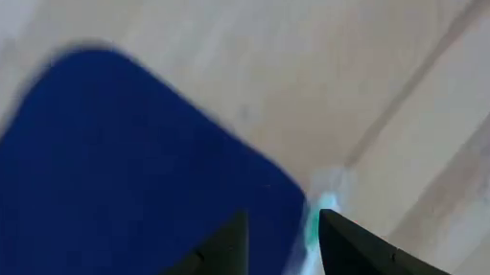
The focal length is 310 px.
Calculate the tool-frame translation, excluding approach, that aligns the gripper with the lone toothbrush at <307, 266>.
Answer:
right: 2.2 cm / down: 6.5 cm
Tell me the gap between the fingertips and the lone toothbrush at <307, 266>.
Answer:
about 9.0 cm
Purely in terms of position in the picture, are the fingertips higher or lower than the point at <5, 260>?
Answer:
higher
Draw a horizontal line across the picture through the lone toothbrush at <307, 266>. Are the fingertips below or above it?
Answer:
above
